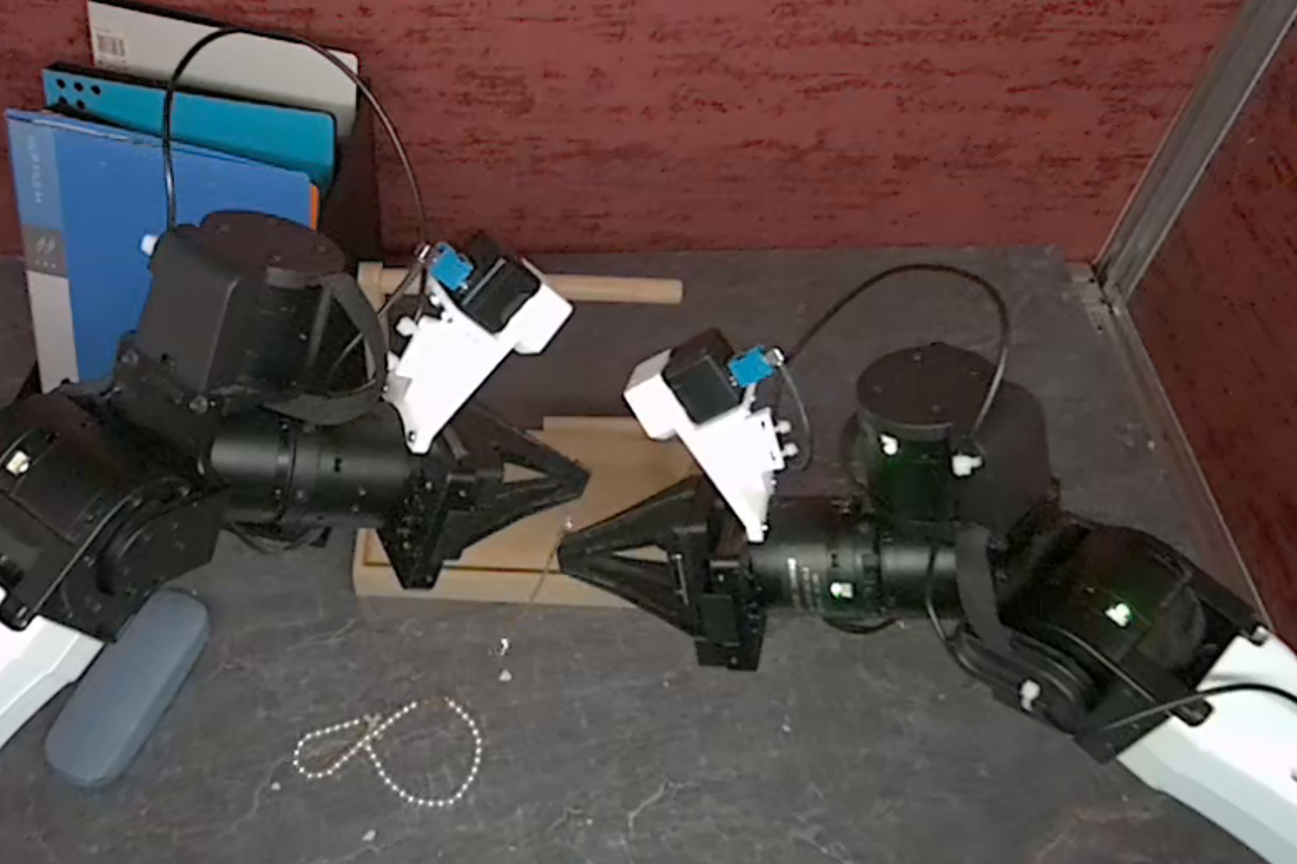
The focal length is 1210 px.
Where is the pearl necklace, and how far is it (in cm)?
(430, 754), 91.2 cm
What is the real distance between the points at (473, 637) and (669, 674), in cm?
15.8
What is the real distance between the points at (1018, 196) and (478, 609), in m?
0.688
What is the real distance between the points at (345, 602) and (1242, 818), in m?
0.673
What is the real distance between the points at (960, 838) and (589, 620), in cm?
31.3
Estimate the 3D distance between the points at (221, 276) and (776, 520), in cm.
27.9
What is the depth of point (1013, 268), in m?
1.238
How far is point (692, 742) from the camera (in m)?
0.921
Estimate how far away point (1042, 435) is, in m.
0.488
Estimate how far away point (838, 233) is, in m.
1.246
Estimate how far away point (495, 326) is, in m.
0.509
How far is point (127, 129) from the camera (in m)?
0.912
